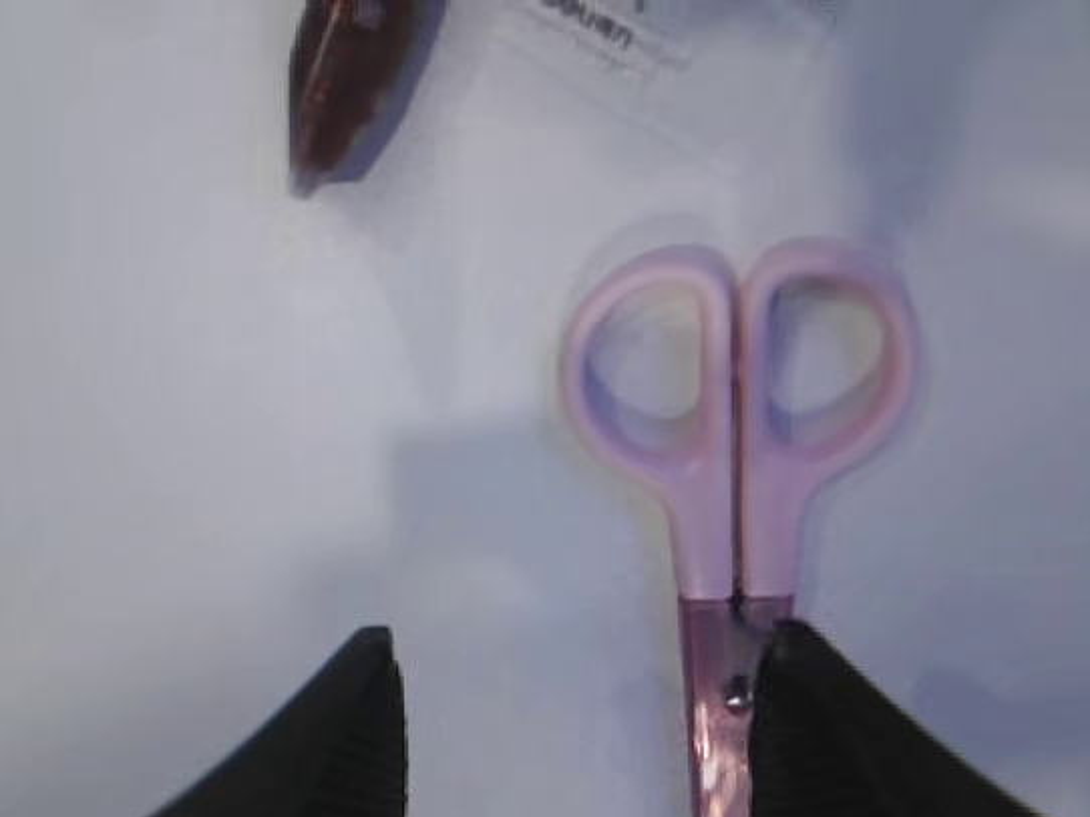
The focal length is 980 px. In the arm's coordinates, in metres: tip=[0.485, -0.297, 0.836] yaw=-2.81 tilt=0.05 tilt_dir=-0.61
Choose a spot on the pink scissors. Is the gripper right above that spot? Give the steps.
Pink scissors: pixel (739, 403)
Where the gripper would land: (576, 503)
Error right in the picture: about 0.025 m
Error up in the picture: about 0.018 m
Picture right, in the arm's axes = (cos(yaw), sin(yaw)) = (cos(-2.81), sin(-2.81)) = (-0.946, -0.326)
Picture up, in the arm's axes = (-sin(yaw), cos(yaw)) = (0.326, -0.946)
Move = error right * picture right + error up * picture up = 0.025 * (-0.946, -0.326) + 0.018 * (0.326, -0.946) = (-0.018, -0.025) m
New position = tip + move = (0.485, -0.297) + (-0.018, -0.025) = (0.467, -0.322) m
Length of the move = sqrt((-0.018)^2 + (-0.025)^2) = 0.031 m
Lined up (within 0.02 m)? 0.031 >= 0.02, so no
